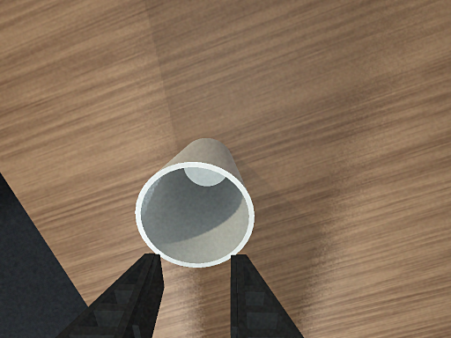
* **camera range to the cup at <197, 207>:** 23 cm
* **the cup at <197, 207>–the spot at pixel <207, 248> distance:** 5 cm
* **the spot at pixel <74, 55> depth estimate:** 23 cm
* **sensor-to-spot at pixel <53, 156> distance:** 26 cm
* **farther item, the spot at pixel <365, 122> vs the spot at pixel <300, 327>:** the spot at pixel <300, 327>
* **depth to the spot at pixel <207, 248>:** 18 cm
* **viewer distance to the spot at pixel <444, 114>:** 24 cm
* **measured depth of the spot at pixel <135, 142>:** 25 cm
